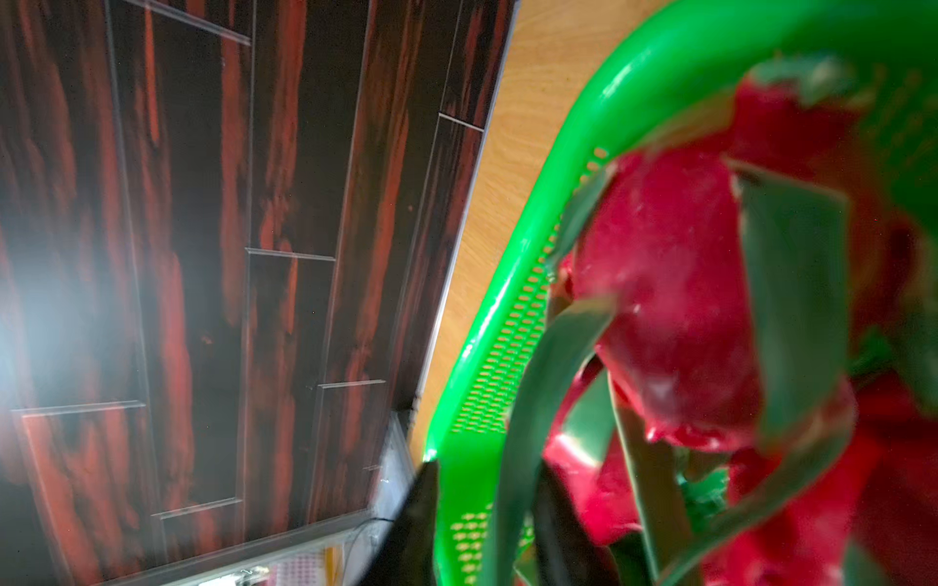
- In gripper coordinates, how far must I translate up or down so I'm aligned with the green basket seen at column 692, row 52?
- Go 10.9 centimeters up.
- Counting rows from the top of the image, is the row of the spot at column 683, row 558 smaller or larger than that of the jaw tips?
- The row number is larger for the spot at column 683, row 558.
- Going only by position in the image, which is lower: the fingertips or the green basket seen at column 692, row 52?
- The fingertips are lower in the image.
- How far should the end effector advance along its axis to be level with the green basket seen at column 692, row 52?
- That'd be 9.6 centimeters.
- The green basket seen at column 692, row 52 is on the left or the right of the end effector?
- The answer is right.
